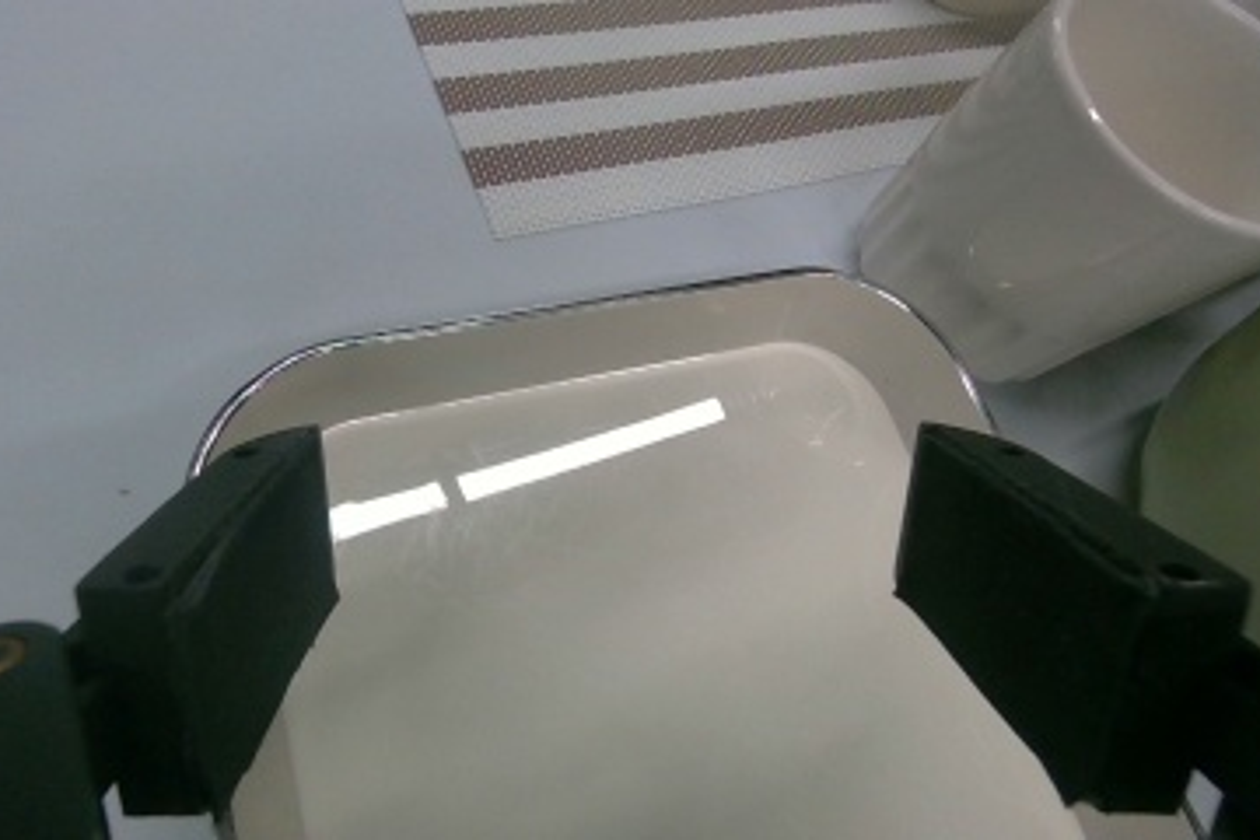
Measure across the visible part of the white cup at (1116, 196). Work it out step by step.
Actual size ≈ 5.7 cm
Edges: (985, 78), (1216, 287)
Size in pixels = √((1216 - 985)² + (287 - 78)²) = 312 px
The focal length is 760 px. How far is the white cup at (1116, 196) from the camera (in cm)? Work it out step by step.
Distance = focal length · actual size / size in pixels = 760 · 5.7 / 312 = 13.9 cm
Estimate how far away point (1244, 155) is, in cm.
15.6
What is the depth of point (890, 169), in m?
0.210
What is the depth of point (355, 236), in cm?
16.9
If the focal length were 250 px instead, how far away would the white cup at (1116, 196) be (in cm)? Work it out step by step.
Distance = focal length · actual size / size in pixels = 250 · 5.7 / 312 = 4.6 cm
